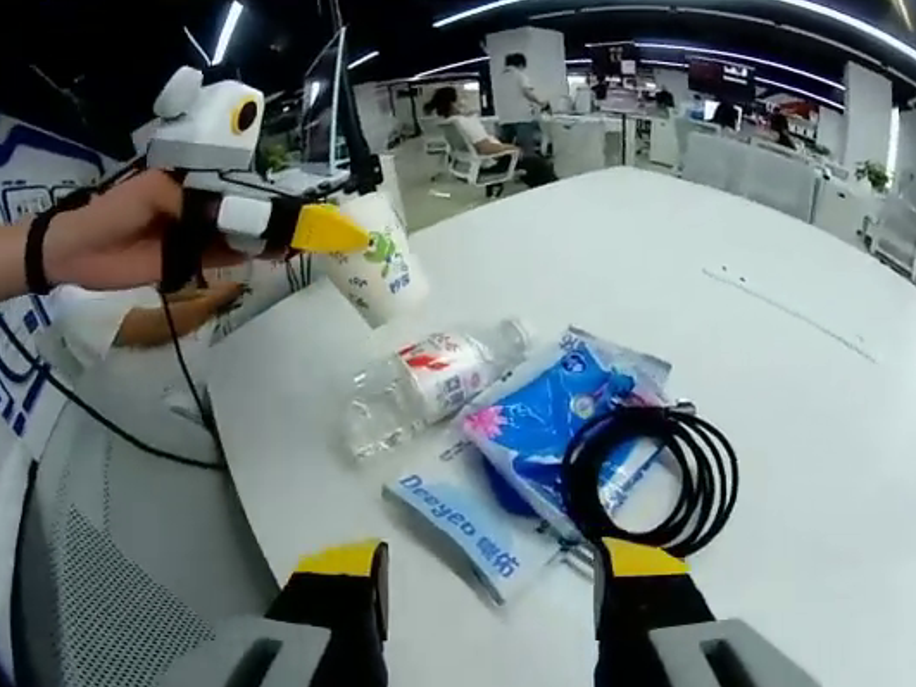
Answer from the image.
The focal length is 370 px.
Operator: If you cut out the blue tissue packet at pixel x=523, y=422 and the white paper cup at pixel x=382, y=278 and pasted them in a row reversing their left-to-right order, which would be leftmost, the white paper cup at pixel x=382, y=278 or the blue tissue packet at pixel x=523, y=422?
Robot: The blue tissue packet.
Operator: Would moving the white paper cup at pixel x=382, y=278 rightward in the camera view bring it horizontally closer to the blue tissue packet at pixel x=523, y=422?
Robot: Yes.
